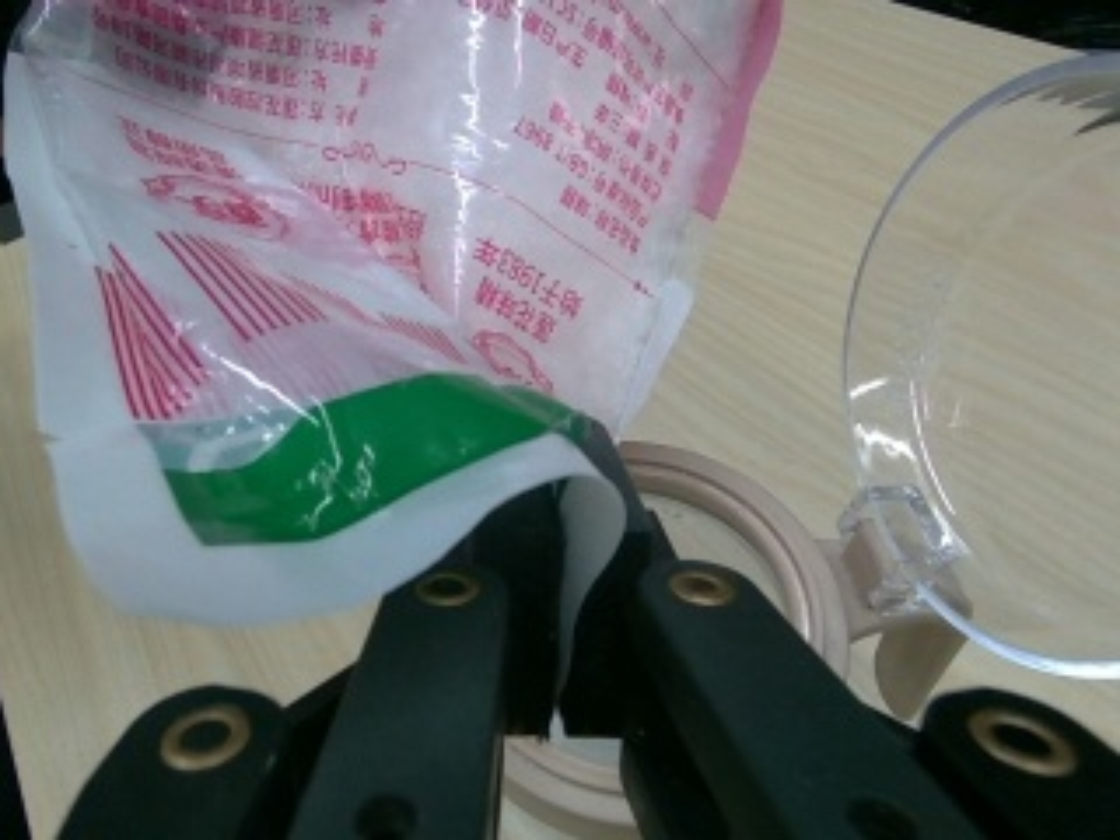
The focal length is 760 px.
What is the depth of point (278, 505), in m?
0.071
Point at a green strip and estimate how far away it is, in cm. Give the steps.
Pixel: (376, 442)
Edge pixels: (354, 392), (395, 500)
Size in pixels = √((395 - 354)² + (500 - 392)²) = 116 px
True size ≈ 1.1 cm
Distance = focal length × true size / size in pixels = 760 × 1.1 / 116 = 7.2 cm
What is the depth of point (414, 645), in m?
0.065
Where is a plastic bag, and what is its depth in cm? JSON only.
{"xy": [295, 414], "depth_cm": 7.2}
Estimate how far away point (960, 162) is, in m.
0.116
